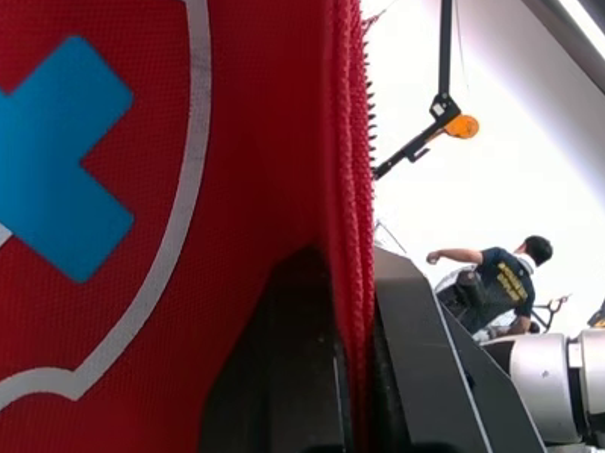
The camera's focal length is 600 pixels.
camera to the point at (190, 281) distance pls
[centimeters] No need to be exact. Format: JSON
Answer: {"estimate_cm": 11}
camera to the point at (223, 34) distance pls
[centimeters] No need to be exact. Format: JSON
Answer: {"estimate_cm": 10}
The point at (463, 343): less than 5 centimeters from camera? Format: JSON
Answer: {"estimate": false}
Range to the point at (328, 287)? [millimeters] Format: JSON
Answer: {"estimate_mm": 73}
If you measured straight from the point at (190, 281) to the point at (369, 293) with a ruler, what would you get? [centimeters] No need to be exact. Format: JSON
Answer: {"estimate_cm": 5}
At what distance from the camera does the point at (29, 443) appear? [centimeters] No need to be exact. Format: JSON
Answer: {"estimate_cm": 11}
